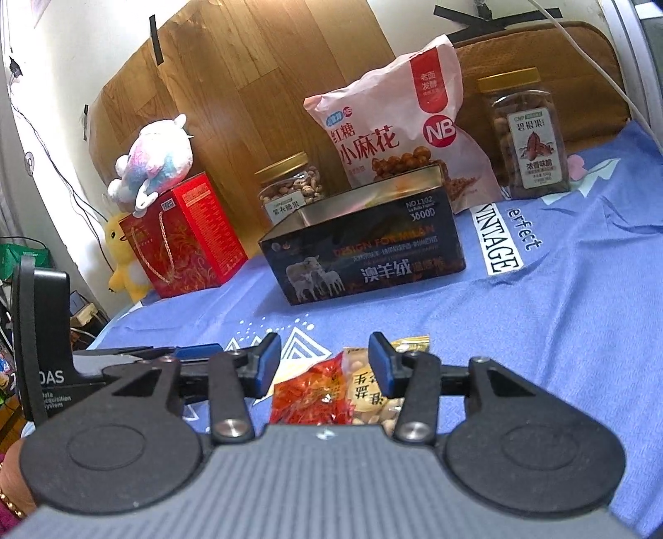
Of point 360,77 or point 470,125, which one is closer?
point 470,125

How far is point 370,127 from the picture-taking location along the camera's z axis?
375 millimetres

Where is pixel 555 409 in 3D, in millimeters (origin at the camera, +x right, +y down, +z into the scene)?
(55, 34, 53)

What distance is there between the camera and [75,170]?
67.4 centimetres

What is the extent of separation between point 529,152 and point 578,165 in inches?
4.54

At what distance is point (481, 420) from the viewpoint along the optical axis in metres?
0.055

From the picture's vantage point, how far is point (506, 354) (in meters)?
0.163

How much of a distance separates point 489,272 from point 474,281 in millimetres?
24

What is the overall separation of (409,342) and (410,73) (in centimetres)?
33.3

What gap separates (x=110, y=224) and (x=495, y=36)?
81.2 centimetres

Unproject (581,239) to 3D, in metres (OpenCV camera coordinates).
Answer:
(0.210, -0.023, 0.188)

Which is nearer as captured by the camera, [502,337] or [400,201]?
[502,337]

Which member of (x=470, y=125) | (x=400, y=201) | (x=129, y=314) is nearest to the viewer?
(x=400, y=201)

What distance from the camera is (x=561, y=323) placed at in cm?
15.3

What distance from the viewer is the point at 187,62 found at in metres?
0.446

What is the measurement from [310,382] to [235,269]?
0.397 metres

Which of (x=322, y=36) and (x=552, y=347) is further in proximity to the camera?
(x=322, y=36)

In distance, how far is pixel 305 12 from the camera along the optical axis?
1.171 ft

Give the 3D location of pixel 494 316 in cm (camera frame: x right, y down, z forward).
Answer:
(12.1, 3.5, 19.5)

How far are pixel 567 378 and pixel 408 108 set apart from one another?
35.0cm

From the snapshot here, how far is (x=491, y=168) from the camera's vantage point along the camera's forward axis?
0.354m

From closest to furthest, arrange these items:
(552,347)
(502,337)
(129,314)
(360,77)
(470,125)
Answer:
(552,347), (502,337), (470,125), (360,77), (129,314)

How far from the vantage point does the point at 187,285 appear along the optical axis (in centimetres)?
55.3
